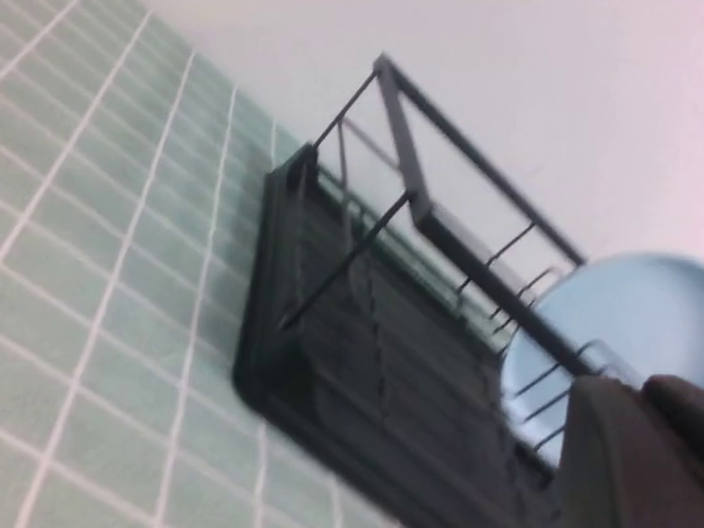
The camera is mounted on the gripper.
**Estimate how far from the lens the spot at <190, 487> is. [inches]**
13.6

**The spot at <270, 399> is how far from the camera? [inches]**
16.3

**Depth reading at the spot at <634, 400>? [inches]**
4.2

